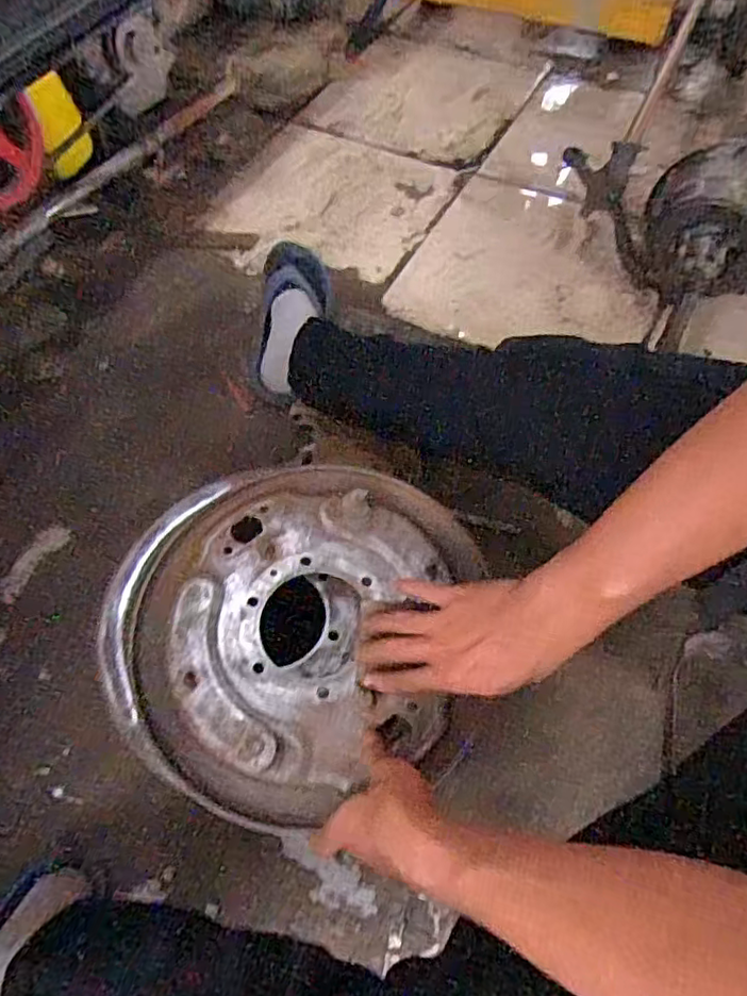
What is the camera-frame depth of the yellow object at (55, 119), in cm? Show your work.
Opposite edges: (40, 78), (78, 173)
Actual span parallel to the image plane: about 15.9 cm
Span in pixels = sqrt((78 - 40)^2 + (173 - 78)^2) = 102 px
Focal length: about 640 px
Depth = focal length * actual span / span in pixels = 640 * 15.9 / 102 = 99.8 cm
